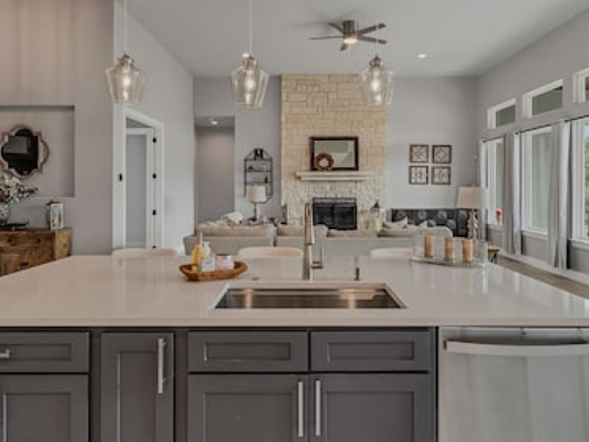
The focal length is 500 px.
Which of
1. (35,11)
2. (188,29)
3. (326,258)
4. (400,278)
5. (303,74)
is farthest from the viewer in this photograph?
(303,74)

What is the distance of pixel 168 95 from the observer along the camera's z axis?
7.62 meters

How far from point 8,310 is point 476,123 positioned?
9.16 metres

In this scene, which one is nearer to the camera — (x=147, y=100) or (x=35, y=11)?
(x=35, y=11)

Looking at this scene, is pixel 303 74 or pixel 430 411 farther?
pixel 303 74

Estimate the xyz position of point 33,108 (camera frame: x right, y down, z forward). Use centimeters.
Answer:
(-288, -126, 548)

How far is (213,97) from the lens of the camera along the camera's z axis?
9.36 metres

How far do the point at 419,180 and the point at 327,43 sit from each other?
3.59m

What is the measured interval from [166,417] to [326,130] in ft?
26.2

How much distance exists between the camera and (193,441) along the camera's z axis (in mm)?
1657

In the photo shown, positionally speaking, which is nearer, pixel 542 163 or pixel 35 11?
pixel 35 11

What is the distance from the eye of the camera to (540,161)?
749 cm

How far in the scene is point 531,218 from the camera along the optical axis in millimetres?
7879

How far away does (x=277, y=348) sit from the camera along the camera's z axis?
5.43 feet

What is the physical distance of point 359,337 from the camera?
165 centimetres

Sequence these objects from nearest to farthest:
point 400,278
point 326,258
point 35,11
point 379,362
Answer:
1. point 379,362
2. point 400,278
3. point 326,258
4. point 35,11

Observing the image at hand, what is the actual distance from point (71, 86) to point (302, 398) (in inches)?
193

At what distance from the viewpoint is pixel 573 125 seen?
627 centimetres

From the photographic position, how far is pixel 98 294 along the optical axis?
6.48 ft

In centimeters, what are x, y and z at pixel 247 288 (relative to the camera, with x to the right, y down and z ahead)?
(-20, 28, 218)

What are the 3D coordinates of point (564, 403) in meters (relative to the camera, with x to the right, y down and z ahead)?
(0.87, 0.58, 1.63)

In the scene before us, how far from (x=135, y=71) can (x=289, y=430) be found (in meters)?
1.97

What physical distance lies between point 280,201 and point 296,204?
0.31m
